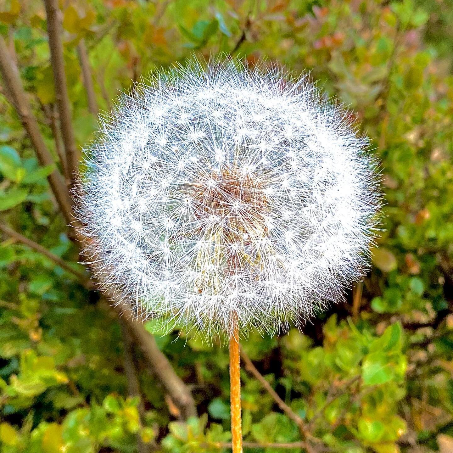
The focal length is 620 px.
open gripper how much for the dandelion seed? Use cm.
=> 4.8
